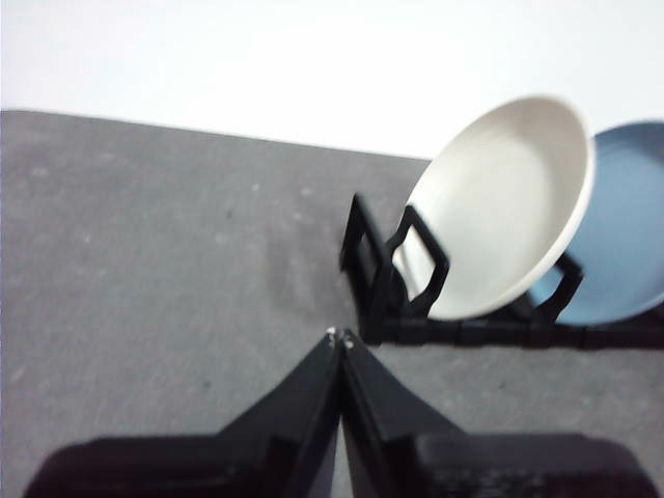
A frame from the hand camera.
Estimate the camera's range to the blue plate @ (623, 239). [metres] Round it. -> 0.42 metres.
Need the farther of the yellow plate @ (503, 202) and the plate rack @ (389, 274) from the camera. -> The yellow plate.
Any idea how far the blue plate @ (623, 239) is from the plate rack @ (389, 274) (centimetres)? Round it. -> 23 centimetres.
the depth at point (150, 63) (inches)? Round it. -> 27 inches.
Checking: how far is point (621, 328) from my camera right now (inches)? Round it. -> 16 inches.
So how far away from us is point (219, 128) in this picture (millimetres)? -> 740 millimetres.
